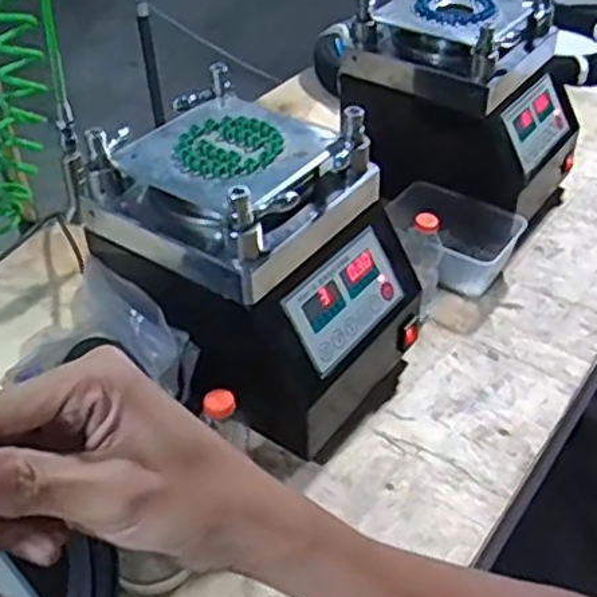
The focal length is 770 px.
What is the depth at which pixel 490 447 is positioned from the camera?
0.803 m

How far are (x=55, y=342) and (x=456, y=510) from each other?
43.8 centimetres

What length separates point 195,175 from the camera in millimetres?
717

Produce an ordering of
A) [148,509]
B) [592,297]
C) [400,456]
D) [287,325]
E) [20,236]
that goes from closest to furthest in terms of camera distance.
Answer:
[148,509] → [287,325] → [400,456] → [592,297] → [20,236]

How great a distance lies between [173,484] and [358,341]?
49.6 cm

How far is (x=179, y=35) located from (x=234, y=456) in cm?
218.9

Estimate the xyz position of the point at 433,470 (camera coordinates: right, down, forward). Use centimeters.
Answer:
(13.9, 17.6, 78.4)

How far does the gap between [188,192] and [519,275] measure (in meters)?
0.497

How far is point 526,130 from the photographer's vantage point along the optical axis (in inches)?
40.01

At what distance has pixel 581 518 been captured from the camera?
150.0cm

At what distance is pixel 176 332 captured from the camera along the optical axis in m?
0.768

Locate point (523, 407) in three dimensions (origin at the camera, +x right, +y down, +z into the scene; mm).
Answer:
(251, 121, 844)

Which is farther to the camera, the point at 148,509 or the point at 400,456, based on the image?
the point at 400,456

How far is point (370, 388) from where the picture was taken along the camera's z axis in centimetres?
86.0

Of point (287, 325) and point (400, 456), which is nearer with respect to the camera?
point (287, 325)

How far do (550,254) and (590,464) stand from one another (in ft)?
2.348

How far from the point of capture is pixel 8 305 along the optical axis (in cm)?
100.1

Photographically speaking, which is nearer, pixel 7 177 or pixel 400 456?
pixel 400 456

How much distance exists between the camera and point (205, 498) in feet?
0.971

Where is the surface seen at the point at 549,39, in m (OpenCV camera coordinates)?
(0.338, -0.349, 1.015)

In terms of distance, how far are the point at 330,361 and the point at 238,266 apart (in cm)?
13.9

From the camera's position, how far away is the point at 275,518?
31.0 cm

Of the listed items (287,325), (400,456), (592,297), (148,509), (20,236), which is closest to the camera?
(148,509)
